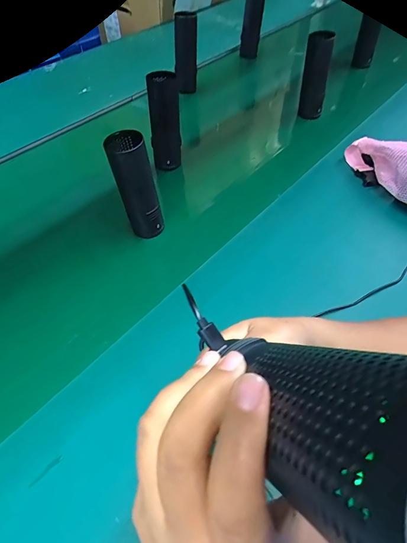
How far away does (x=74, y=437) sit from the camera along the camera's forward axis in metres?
0.36

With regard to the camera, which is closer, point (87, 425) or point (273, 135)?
point (87, 425)

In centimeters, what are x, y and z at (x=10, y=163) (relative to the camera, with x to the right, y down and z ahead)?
(-42.0, -23.5, 73.0)

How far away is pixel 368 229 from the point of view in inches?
22.73

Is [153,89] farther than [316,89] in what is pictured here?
No

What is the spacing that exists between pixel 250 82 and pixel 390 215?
2.250ft

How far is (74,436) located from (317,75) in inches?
31.27

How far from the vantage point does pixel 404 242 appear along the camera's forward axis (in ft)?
1.81

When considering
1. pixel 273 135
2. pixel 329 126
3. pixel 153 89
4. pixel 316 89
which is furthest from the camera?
pixel 273 135

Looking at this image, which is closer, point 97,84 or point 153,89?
point 153,89

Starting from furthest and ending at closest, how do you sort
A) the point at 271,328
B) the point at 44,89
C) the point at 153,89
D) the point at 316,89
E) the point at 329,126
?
the point at 329,126
the point at 44,89
the point at 316,89
the point at 153,89
the point at 271,328

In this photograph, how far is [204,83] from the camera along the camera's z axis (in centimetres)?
109.0

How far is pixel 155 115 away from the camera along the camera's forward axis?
1.976 ft

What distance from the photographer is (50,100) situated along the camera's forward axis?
828mm

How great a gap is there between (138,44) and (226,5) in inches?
14.69

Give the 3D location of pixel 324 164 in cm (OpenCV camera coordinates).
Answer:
(21.7, -19.3, 60.1)

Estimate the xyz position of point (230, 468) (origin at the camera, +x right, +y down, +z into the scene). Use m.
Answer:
(0.008, 0.059, 0.100)

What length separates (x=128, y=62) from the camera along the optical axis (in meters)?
0.95

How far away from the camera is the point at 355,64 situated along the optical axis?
97.9 centimetres

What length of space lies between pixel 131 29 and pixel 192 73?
0.60 m

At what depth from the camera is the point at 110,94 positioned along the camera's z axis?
848 mm

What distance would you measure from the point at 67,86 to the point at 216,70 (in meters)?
0.45

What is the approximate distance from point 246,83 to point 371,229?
694mm
